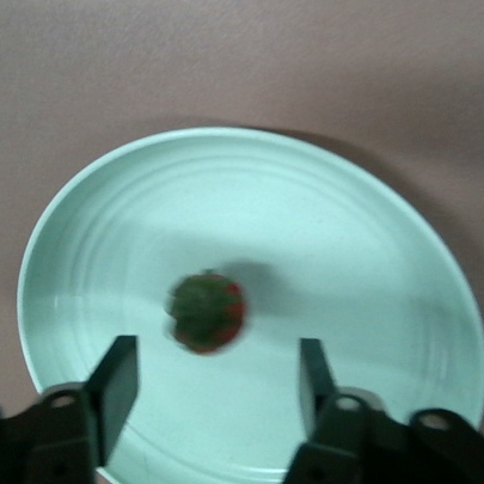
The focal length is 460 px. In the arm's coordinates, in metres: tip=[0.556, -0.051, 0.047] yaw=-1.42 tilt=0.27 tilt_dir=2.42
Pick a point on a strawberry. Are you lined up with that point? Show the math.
Strawberry: pixel (207, 310)
Going straight down, the gripper lands at: (233, 340)
Error right in the image ≈ -0.009 m
Error up in the image ≈ 0.014 m
Image right, in the arm's axes = (cos(yaw), sin(yaw)) = (cos(-1.42), sin(-1.42)) = (0.150, -0.989)
Image up, in the arm's axes = (-sin(yaw), cos(yaw)) = (0.989, 0.150)
Move = error right * image right + error up * image up = -0.009 * (0.150, -0.989) + 0.014 * (0.989, 0.150) = (0.012, 0.011) m
New position = tip + move = (0.556, -0.051) + (0.012, 0.011) = (0.568, -0.040) m
Length of the move = sqrt(0.012^2 + 0.011^2) = 0.016 m
Lined up (within 0.02 m)? 0.016 < 0.02, so yes
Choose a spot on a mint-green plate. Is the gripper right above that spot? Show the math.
Mint-green plate: pixel (336, 263)
Going straight down, the gripper lands at: (233, 340)
Error right in the image ≈ 0.041 m
Error up in the image ≈ 0.027 m
Image right, in the arm's axes = (cos(yaw), sin(yaw)) = (cos(-1.42), sin(-1.42)) = (0.150, -0.989)
Image up, in the arm's axes = (-sin(yaw), cos(yaw)) = (0.989, 0.150)
Move = error right * image right + error up * image up = 0.041 * (0.150, -0.989) + 0.027 * (0.989, 0.150) = (0.033, -0.036) m
New position = tip + move = (0.556, -0.051) + (0.033, -0.036) = (0.589, -0.087) m
Length of the move = sqrt(0.033^2 + (-0.036)^2) = 0.049 m
Lined up (within 0.02 m)? 0.049 >= 0.02, so no
